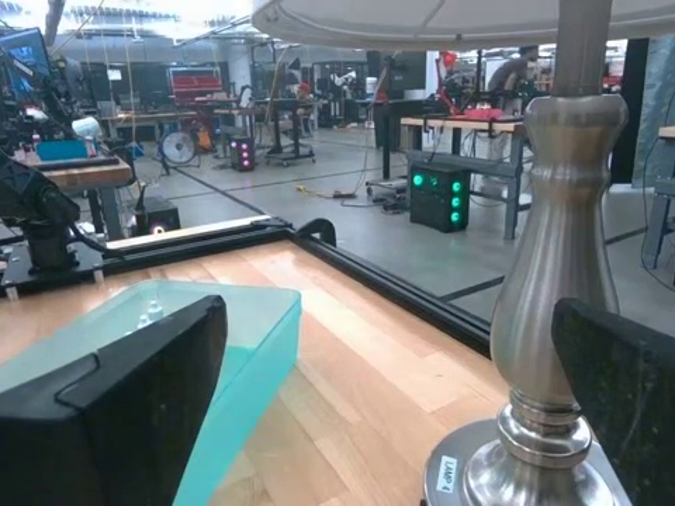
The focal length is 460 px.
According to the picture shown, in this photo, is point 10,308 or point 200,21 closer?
point 10,308

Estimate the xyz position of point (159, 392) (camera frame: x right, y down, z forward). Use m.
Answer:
(-0.031, 0.024, 0.079)

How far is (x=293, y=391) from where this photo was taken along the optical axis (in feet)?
1.349

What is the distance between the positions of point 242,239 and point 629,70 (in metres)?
4.048

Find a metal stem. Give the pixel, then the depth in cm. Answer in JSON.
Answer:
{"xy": [571, 281], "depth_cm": 19.8}

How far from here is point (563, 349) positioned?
10.0cm

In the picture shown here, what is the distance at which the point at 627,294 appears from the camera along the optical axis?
2.658 meters

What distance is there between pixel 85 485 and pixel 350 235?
3.730m

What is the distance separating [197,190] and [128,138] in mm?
959

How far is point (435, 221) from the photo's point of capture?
3879 millimetres

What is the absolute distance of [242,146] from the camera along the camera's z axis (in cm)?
542.8

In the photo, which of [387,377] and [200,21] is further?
[200,21]

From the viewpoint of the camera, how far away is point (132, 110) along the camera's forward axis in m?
4.661

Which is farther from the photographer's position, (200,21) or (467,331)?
(200,21)

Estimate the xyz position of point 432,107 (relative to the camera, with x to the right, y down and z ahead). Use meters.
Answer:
(0.859, -1.316, 4.107)

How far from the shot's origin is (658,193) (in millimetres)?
2741

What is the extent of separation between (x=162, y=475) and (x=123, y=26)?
531.6 centimetres

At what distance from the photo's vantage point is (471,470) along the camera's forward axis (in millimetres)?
262
